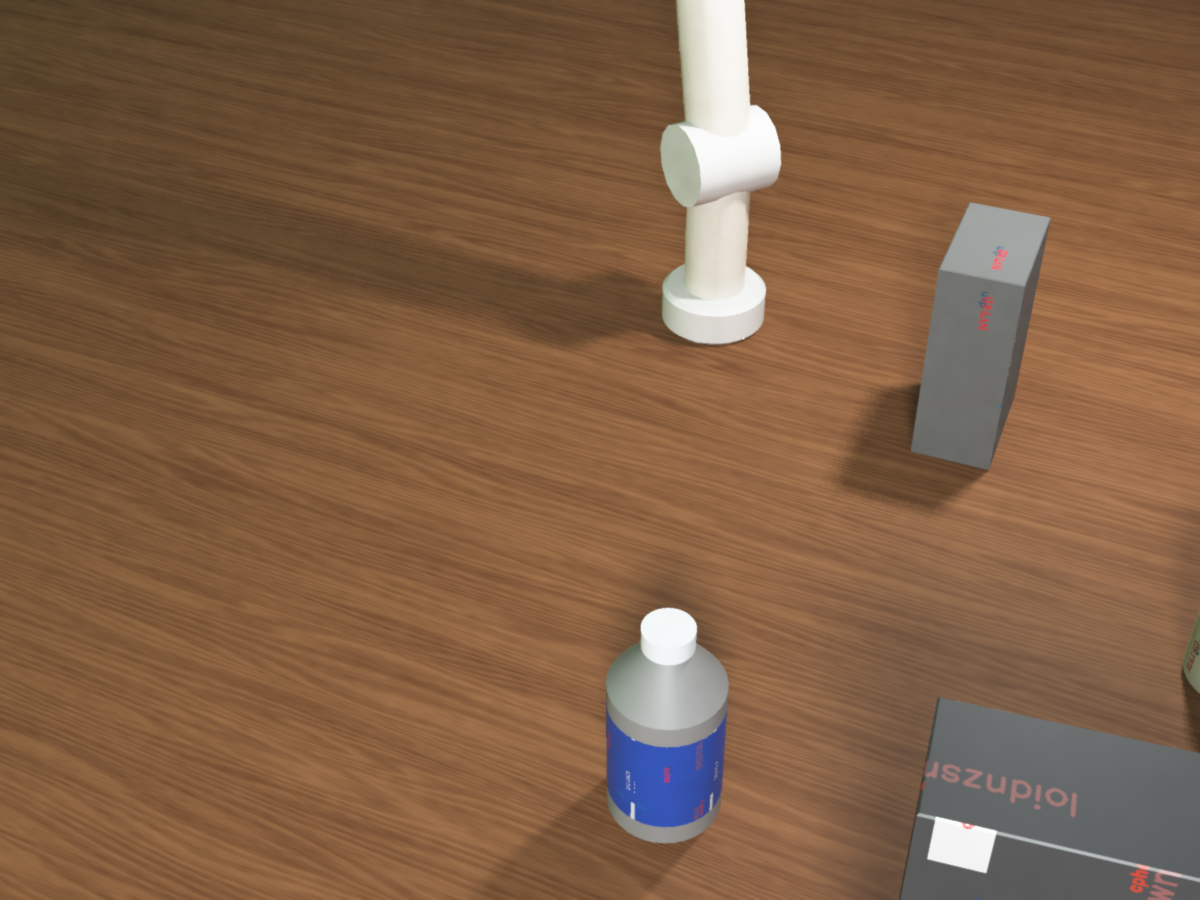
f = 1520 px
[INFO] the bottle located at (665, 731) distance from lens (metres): 0.82
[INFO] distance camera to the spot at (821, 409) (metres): 1.20
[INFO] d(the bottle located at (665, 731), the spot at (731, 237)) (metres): 0.52
